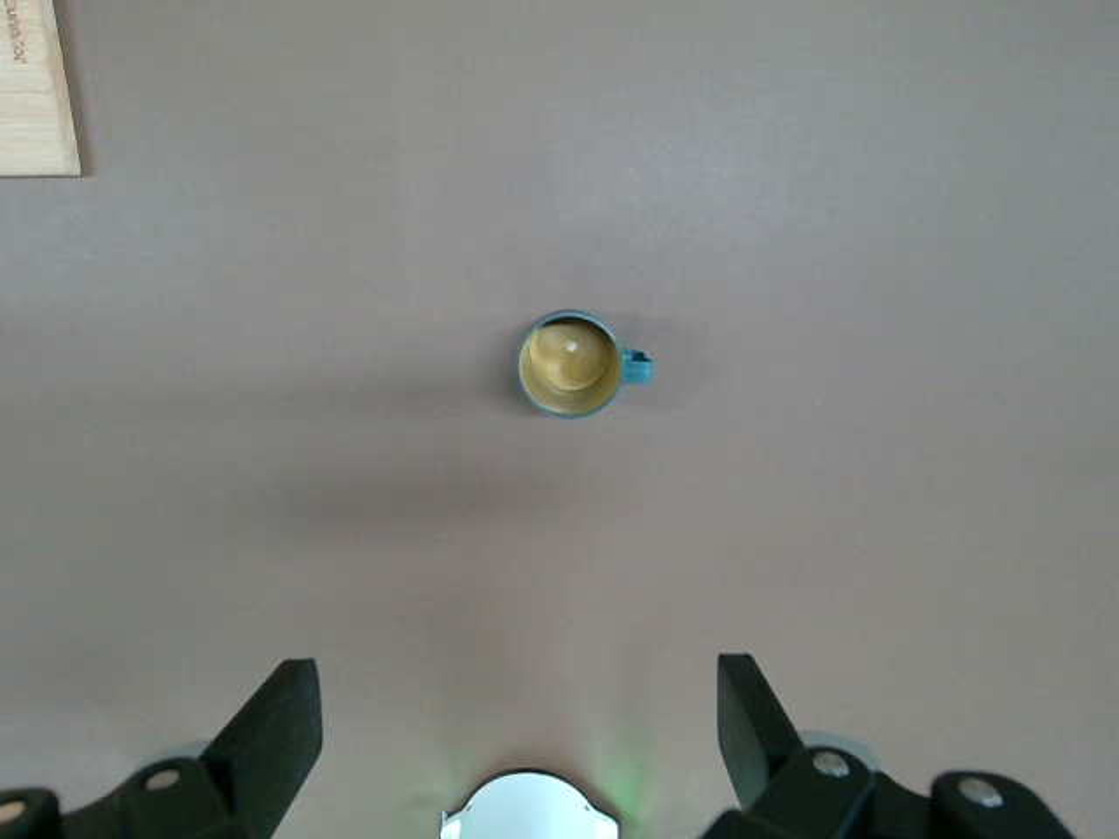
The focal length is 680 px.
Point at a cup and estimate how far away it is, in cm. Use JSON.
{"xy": [572, 362], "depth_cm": 60.7}
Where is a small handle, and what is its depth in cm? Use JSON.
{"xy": [635, 362], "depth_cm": 57.6}
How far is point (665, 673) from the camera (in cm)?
67.9
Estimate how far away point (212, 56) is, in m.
0.561
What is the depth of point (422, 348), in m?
0.611
